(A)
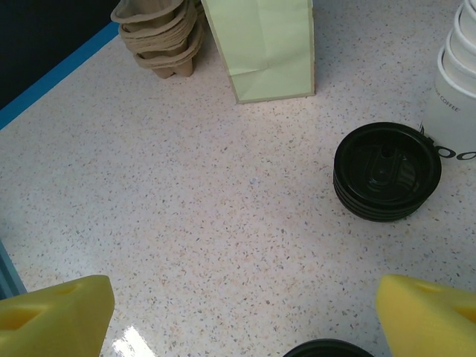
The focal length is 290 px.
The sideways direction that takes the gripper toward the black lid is right.
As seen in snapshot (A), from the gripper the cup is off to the right.
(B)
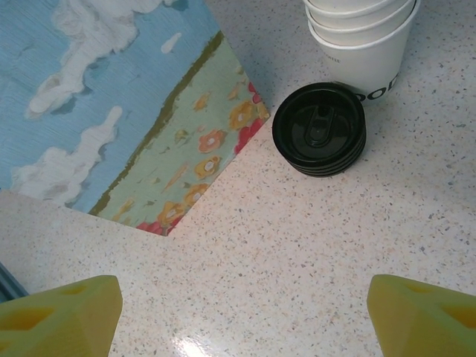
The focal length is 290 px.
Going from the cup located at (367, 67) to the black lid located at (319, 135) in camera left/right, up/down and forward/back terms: 3.2cm left, 5.5cm down and 4.0cm forward.
